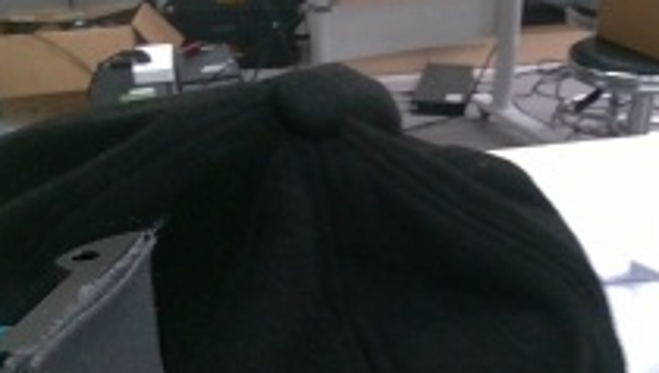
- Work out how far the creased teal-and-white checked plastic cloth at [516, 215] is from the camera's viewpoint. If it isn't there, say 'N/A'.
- N/A
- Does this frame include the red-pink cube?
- No
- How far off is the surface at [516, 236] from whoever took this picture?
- Roughly 0.179 metres
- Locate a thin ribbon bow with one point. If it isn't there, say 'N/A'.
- N/A
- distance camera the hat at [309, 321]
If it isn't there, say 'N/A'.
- Roughly 0.163 metres
